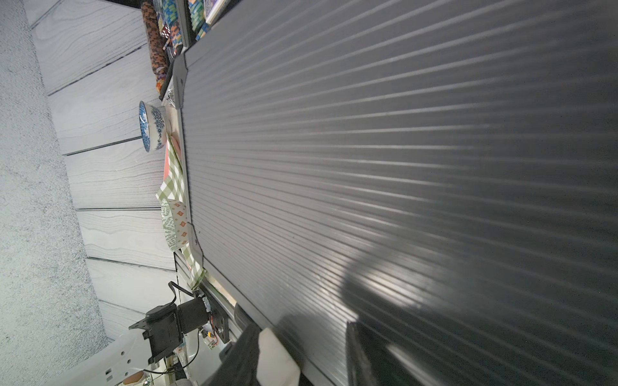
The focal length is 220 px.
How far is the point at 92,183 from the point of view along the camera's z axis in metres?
0.724

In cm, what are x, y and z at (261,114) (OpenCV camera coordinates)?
(-2.3, -4.1, 11.3)

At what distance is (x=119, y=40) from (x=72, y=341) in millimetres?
999

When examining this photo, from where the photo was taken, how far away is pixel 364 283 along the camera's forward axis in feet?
0.292

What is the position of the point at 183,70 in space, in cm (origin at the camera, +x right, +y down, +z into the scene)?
(-10.6, -10.4, 18.7)

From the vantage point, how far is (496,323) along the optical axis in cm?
6.0

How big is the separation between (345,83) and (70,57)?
940mm

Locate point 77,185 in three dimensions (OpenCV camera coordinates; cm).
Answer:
(-82.3, -4.6, 77.7)

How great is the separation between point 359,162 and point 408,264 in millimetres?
37

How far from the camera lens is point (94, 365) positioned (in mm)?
344

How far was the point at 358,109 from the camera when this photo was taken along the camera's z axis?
0.241 feet

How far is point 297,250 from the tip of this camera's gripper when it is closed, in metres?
0.033

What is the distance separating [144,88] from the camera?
1.732ft

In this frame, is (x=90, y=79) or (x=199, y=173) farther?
(x=90, y=79)

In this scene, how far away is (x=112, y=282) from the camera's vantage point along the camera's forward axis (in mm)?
801

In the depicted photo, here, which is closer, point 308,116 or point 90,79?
point 308,116

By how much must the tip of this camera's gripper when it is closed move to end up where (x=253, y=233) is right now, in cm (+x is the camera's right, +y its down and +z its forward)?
(-3.5, -2.9, 4.7)

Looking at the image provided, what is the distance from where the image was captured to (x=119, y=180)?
647 mm

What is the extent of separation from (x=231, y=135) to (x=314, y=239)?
0.085 metres

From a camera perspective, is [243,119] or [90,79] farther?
[90,79]

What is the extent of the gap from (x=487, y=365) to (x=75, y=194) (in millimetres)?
1163

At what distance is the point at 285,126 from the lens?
0.330 ft

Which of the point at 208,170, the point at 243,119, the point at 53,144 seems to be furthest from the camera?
the point at 53,144

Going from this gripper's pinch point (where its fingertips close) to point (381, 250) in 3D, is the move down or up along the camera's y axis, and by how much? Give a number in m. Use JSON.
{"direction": "up", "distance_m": 0.033}

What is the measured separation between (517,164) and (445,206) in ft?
0.059

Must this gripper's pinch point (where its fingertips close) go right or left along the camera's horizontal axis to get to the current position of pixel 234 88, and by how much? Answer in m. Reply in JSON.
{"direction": "left", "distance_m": 0.044}

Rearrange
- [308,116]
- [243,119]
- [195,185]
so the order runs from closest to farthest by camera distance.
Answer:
[308,116] → [243,119] → [195,185]
